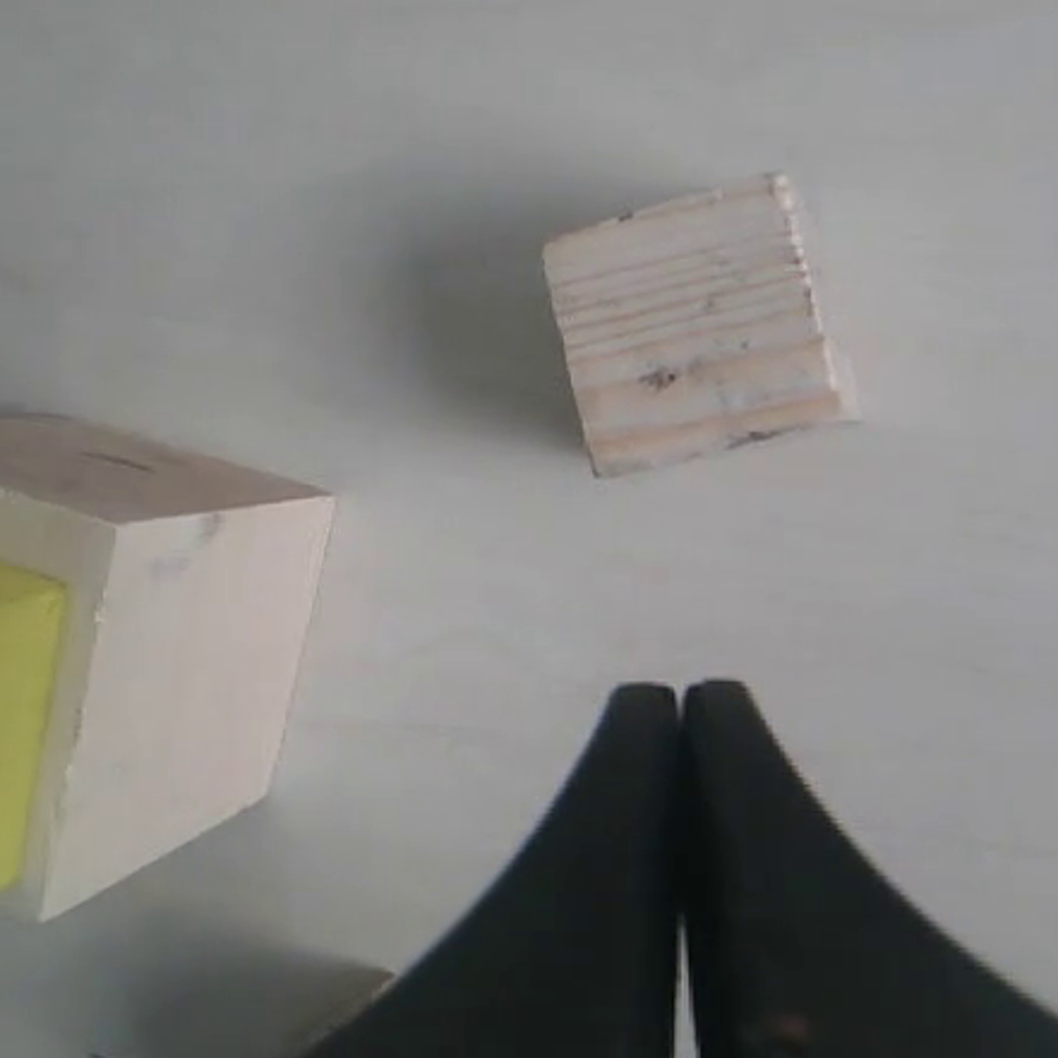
(1) Edge to edge, how wide is the small cube at (699, 351), in m?
Solution: 0.049
